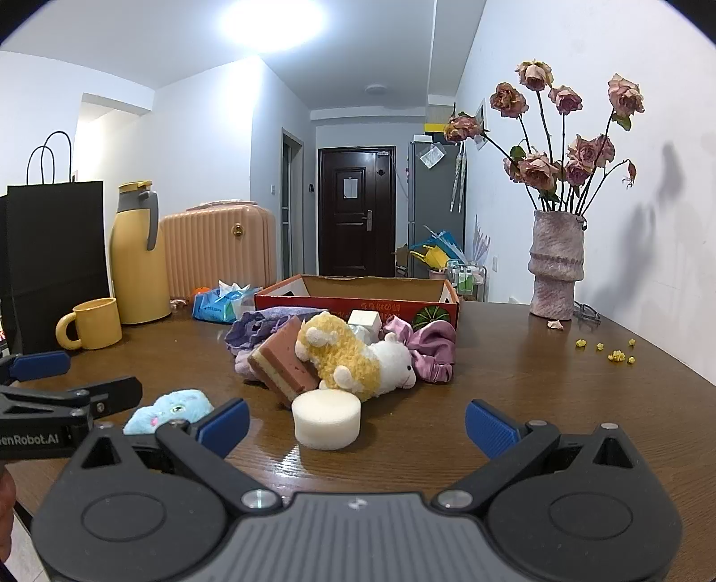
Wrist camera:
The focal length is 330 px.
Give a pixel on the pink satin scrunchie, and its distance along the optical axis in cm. <428, 347>, 39.4 centimetres
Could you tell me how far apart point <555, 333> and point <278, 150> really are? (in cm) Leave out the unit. 356.9
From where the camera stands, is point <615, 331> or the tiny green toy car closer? not visible
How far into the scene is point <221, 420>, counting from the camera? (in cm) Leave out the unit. 10.5
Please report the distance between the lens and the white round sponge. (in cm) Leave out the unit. 26.3
